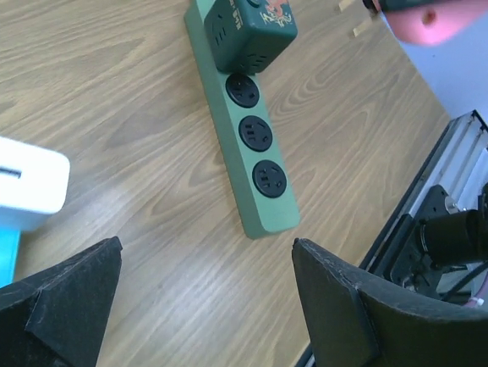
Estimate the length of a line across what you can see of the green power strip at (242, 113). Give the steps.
Actual span ≈ 5.2 cm
Endpoints: (214, 123), (265, 107)
Span in pixels = √((265 - 214)² + (123 - 107)²) = 53 px
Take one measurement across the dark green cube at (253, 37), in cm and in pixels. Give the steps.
Actual span ≈ 7.9 cm
Endpoints: (207, 37), (294, 37)
Span in pixels = 294 - 207 = 87 px
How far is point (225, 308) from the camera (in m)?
0.279
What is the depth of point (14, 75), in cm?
24.9
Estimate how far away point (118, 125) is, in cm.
27.8
